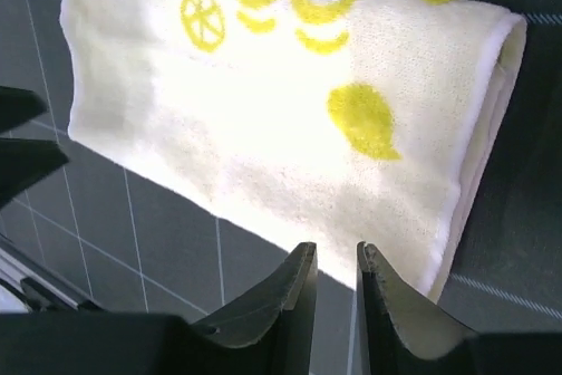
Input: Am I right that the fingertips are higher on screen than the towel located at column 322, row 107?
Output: No.
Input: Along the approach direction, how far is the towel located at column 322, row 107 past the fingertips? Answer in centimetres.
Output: The axial distance from the jaws to the towel located at column 322, row 107 is 6.5cm.
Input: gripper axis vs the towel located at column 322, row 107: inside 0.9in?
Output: yes
